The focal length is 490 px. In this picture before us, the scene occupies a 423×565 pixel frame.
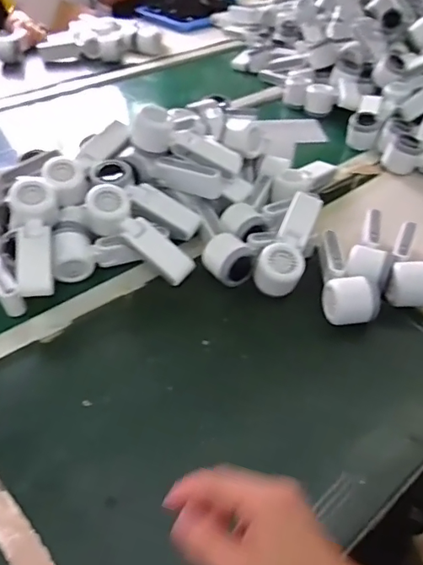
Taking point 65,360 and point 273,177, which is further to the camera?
point 273,177

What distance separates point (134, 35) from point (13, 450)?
1.234m

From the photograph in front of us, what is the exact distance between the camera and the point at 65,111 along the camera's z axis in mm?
1648

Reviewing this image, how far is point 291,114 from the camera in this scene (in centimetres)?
115.0

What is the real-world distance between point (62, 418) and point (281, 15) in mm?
1310

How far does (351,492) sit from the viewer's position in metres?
0.461

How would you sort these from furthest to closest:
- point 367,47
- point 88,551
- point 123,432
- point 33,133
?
point 33,133 → point 367,47 → point 123,432 → point 88,551

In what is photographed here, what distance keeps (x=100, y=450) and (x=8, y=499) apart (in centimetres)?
9.3

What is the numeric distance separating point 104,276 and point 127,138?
219 mm

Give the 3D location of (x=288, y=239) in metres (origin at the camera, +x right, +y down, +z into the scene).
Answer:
(0.103, -0.056, 0.660)

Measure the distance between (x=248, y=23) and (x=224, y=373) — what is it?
127.4 centimetres

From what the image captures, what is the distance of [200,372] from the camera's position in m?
0.568

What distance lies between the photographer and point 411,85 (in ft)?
3.646

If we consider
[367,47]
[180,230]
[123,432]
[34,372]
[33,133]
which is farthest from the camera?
[33,133]

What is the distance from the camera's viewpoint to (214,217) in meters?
0.735

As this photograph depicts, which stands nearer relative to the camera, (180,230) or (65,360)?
(65,360)

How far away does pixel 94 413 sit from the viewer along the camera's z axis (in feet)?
1.686

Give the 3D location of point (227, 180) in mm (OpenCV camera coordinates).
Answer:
(25, -149, 748)

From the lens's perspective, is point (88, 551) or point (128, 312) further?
point (128, 312)

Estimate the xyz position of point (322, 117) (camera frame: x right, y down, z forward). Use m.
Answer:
(0.242, -0.356, 1.104)

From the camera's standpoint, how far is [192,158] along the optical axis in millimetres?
733

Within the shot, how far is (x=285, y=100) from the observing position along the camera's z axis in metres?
1.155

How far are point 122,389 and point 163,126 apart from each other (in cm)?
38.9
